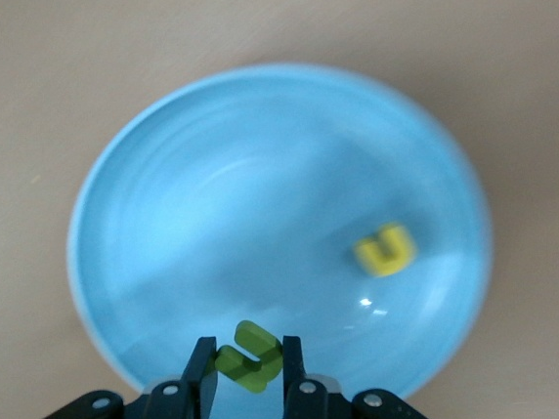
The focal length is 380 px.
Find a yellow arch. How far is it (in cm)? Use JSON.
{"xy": [385, 249], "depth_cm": 19.4}
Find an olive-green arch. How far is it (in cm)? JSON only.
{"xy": [268, 366], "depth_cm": 14.9}
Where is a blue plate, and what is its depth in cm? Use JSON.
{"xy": [201, 201], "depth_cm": 19.1}
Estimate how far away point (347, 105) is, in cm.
16.4
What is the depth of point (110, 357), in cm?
19.5
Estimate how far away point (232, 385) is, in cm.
21.8
